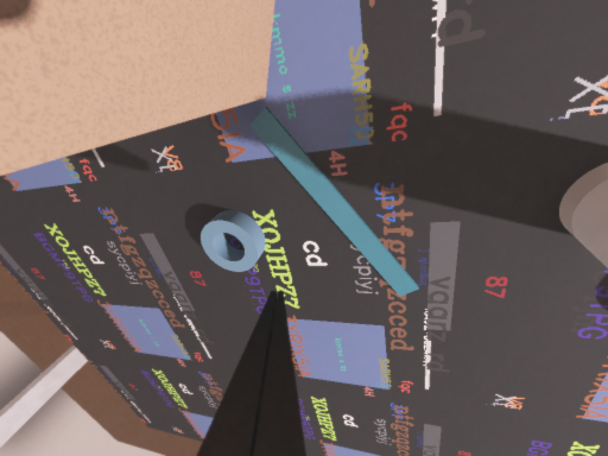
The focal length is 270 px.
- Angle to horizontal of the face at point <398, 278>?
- 1 degree.
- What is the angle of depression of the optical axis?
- 55 degrees.
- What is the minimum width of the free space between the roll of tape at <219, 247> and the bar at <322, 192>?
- 61 mm.
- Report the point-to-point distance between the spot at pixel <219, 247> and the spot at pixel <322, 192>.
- 116 mm.
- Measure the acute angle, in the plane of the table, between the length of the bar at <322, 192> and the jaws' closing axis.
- 46 degrees.
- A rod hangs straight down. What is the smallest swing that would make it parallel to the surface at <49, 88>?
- 0 degrees.
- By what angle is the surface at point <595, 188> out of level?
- 89 degrees.
